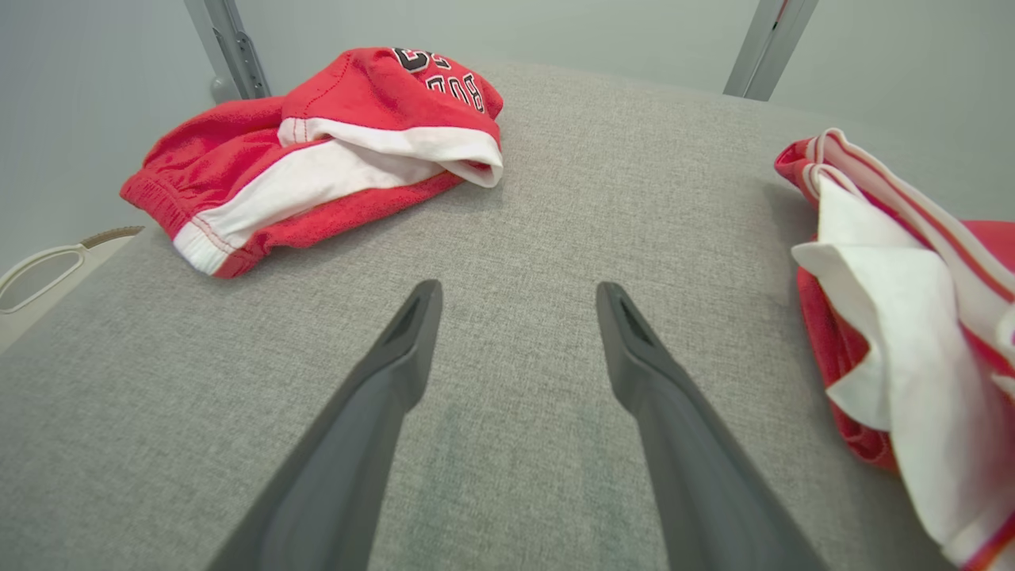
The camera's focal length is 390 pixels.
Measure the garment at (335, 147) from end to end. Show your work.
Real size ≈ 19.2 cm
Endpoints: (149, 213), (496, 92)
Size in the image = √((496 − 149)² + (213 − 92)²) = 367 px
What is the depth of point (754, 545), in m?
0.05
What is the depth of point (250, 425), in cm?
13.5
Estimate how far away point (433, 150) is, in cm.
18.6
